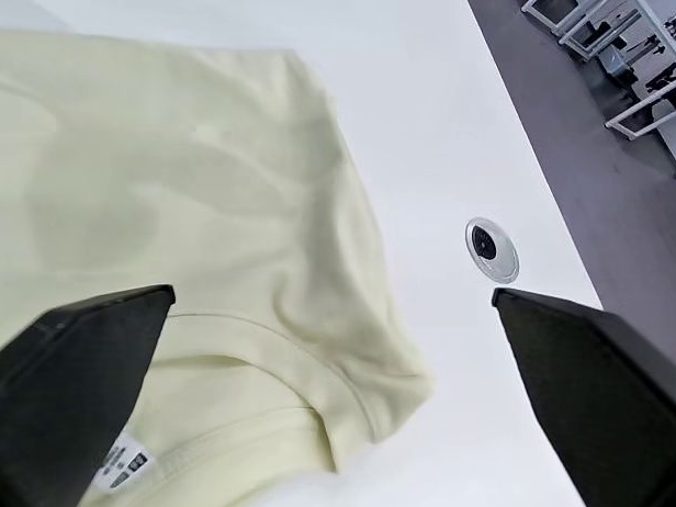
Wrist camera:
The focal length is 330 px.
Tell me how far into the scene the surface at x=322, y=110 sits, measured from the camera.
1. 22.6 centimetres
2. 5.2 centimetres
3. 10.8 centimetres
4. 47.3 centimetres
1. 22.6 centimetres
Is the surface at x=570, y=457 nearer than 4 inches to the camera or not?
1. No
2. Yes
2. Yes
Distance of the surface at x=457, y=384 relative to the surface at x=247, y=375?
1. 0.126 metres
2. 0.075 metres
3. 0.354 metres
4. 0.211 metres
1. 0.126 metres
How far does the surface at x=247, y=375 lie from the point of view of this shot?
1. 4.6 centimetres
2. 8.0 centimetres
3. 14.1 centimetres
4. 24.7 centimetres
3. 14.1 centimetres
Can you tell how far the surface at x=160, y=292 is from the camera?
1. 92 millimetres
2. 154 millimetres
1. 92 millimetres
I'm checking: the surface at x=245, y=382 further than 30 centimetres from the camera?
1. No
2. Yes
1. No
